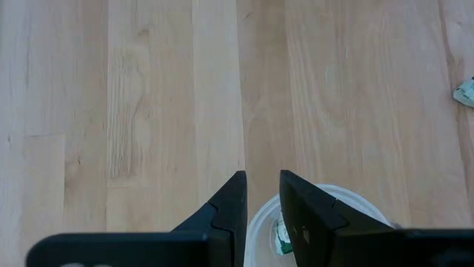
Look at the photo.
**Question:** In the photo, does the packet near x=281, y=236 appear to the left of the hand?
(A) Yes
(B) No
**Answer:** (B) No

**Question:** How far ahead, along the approach direction, is the packet near x=281, y=236 from the gripper fingers?
(A) 29.6 centimetres
(B) 6.7 centimetres
(C) 14.1 centimetres
**Answer:** (B) 6.7 centimetres

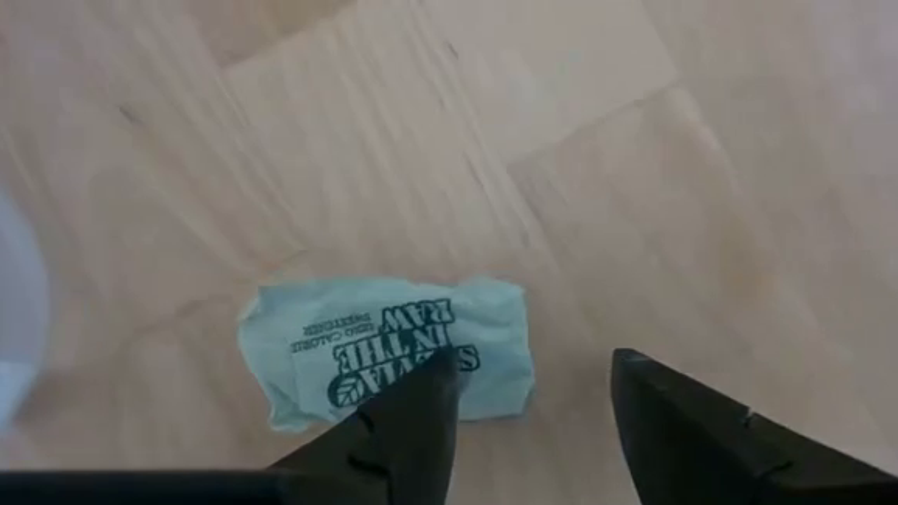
**Question:** In the photo, does the Stevia packet appear to the left of the hand?
(A) No
(B) Yes
**Answer:** (B) Yes

